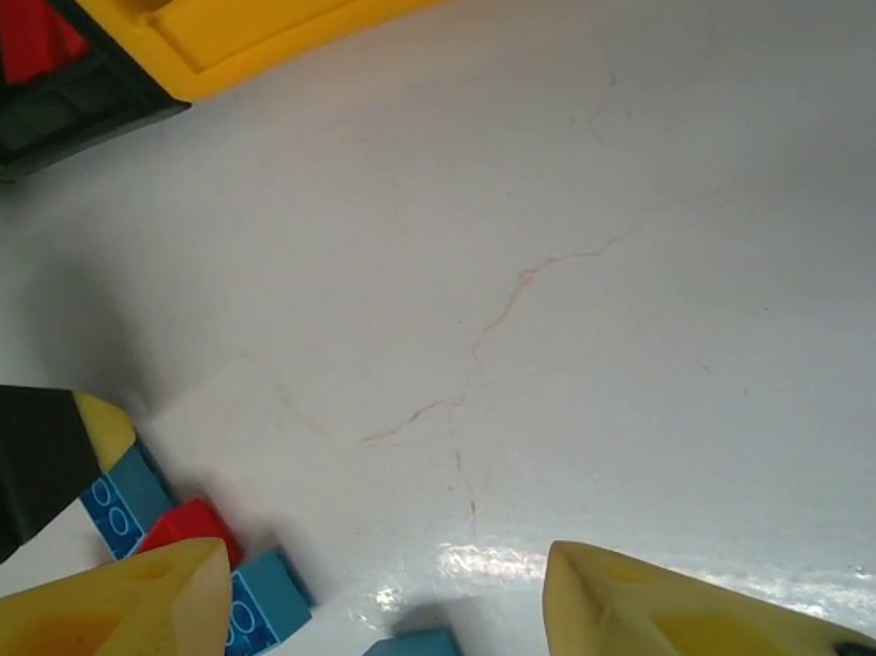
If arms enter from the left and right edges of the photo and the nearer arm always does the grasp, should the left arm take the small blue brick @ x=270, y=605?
Yes
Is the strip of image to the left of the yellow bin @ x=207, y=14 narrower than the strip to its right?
Yes
